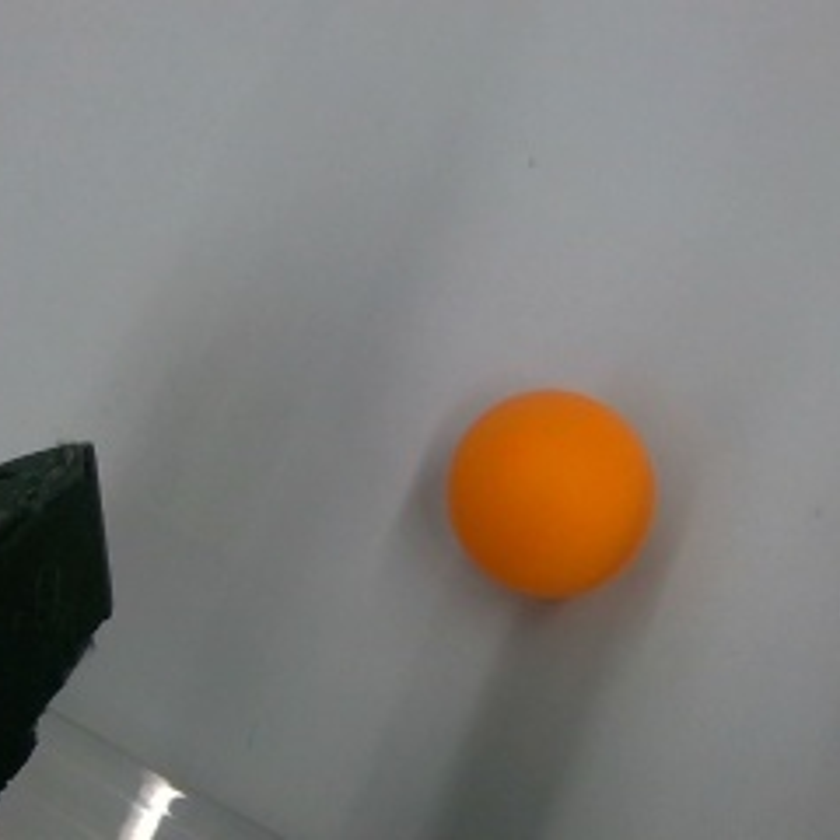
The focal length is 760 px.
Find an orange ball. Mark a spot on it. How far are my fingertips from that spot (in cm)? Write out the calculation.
Where the fingertips would meet: pixel (478, 463), depth ~ 11.2 cm
Orange ball: pixel (551, 467), depth ~ 13.3 cm
Forward = object depth - fingertip depth = 13.3 - 11.2 = 2.1 cm
Right of the fingertips ~ 1.5 cm
Down from the fingertips ~ 0.2 cm
Total distance = sqrt(forward**2 + right**2 + down**2) = sqrt(2.1**2 + 1.5**2 + 0.2**2) = 2.6 cm
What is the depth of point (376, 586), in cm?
17.0
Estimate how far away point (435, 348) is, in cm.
18.0
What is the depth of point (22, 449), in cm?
19.3
